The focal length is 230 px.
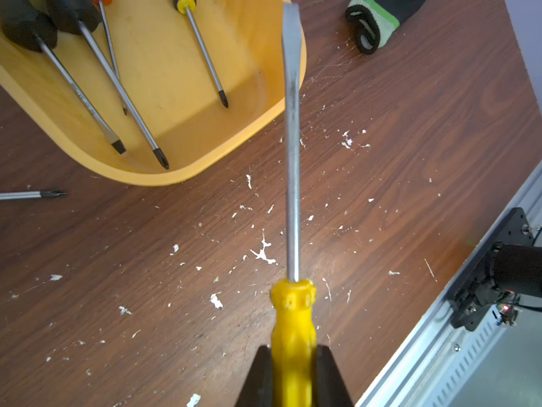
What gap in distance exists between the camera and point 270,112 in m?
0.155

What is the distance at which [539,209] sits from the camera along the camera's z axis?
35.9 cm

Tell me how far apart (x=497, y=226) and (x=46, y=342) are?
1.780ft

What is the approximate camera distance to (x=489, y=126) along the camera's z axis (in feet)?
1.094

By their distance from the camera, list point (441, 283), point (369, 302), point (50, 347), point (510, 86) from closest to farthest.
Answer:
1. point (50, 347)
2. point (369, 302)
3. point (441, 283)
4. point (510, 86)

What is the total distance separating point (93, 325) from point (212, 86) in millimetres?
202

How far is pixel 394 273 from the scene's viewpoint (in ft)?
0.865

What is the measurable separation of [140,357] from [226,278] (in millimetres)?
86

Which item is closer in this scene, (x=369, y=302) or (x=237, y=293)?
(x=237, y=293)

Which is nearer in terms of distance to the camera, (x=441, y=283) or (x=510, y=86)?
(x=441, y=283)

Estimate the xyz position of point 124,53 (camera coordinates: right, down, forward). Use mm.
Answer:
(-110, -106, 194)

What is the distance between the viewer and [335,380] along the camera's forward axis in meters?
0.063

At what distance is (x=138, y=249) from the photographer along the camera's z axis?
0.627ft

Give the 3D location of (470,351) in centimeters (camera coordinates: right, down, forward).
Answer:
(29.4, 20.3, 29.5)

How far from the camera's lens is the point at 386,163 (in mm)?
269

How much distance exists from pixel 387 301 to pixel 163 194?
265mm

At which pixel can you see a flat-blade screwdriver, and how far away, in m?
[292,148], 0.081 m

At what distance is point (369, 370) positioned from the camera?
24.5 centimetres
